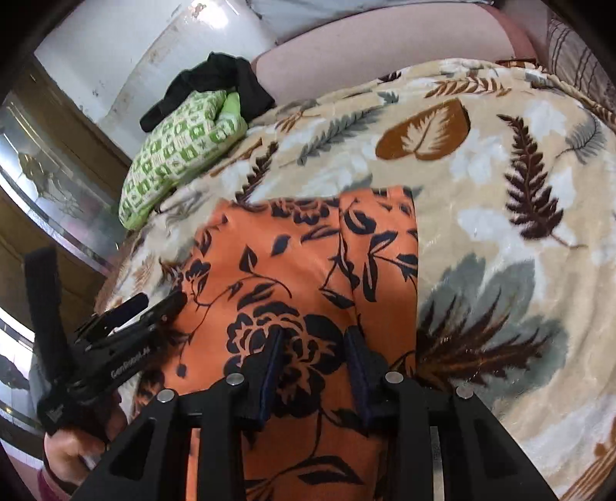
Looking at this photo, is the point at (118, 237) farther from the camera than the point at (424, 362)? yes
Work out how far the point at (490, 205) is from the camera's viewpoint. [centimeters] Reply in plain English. Roughly 16.0 cm from the viewpoint.
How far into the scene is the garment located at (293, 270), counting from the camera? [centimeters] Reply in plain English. About 15.3 cm.
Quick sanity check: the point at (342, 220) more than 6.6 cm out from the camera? yes
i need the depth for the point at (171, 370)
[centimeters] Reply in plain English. That's 13.8 cm.
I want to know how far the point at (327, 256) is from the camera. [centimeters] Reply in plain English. Maybe 14.8 cm.
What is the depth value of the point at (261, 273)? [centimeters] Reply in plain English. It's 16.3 cm away.
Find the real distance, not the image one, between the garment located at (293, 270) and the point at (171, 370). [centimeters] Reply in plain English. Approximately 11.5 cm.
